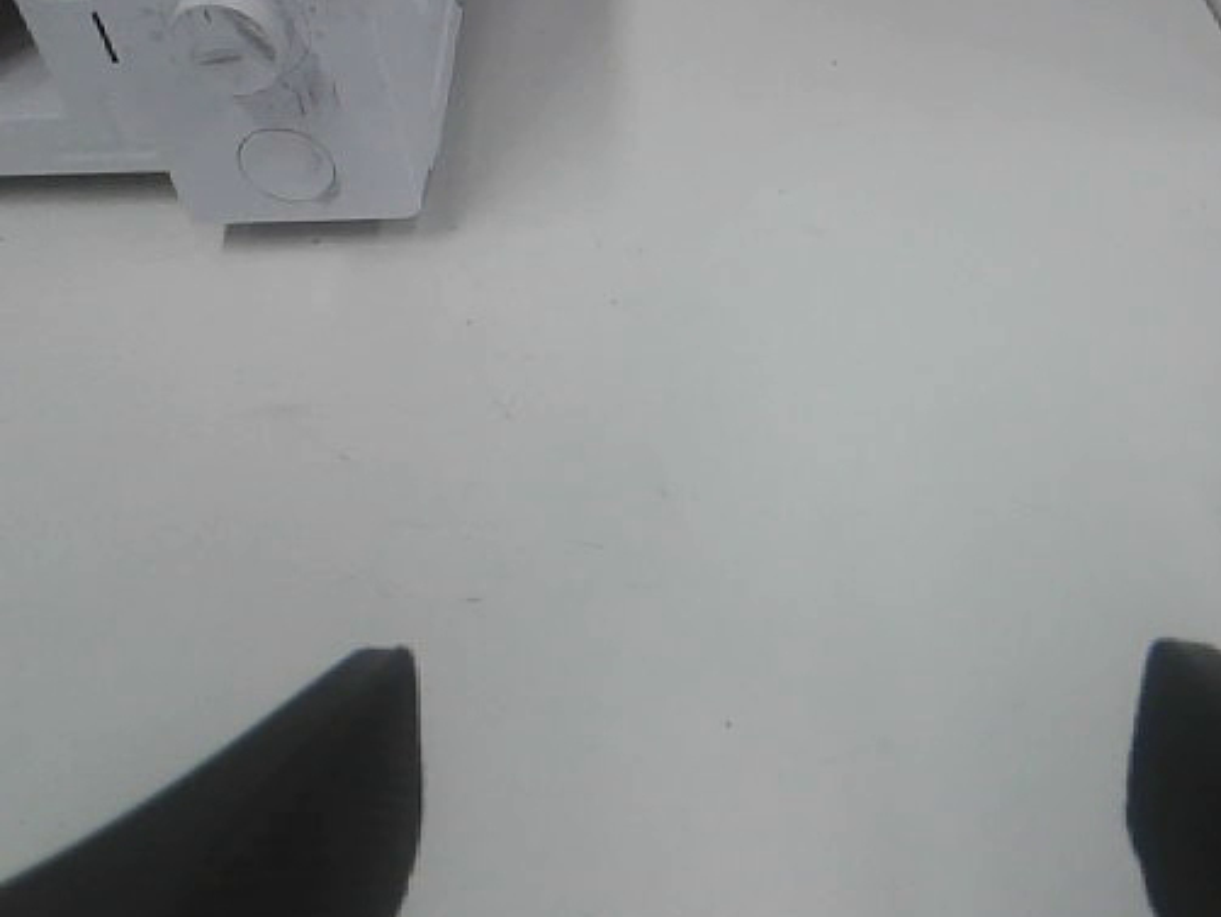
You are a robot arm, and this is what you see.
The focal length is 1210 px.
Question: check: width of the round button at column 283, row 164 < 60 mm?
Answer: yes

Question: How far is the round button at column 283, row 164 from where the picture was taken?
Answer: approximately 486 mm

